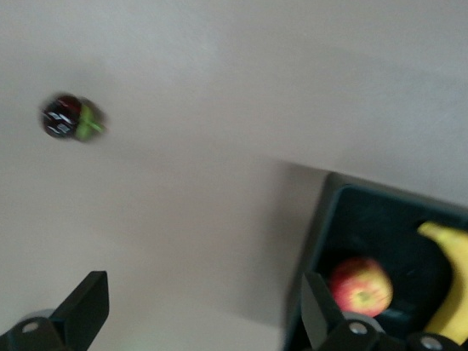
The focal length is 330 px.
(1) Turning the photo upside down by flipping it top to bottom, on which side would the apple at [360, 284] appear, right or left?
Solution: right
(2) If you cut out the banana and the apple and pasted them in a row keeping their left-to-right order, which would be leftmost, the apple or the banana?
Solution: the apple
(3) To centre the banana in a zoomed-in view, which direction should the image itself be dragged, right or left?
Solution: left
